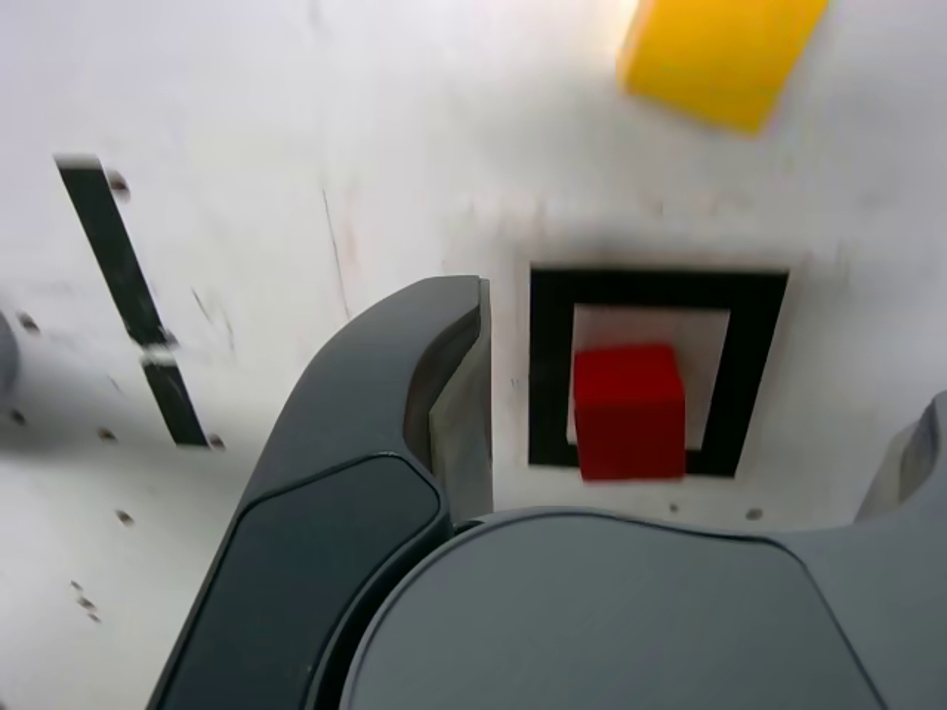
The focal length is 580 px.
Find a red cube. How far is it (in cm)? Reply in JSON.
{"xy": [631, 411], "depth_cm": 21.0}
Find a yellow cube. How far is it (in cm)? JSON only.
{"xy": [721, 52], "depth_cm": 14.9}
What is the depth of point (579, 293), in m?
0.227
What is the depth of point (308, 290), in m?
0.243
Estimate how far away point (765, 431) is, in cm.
25.0
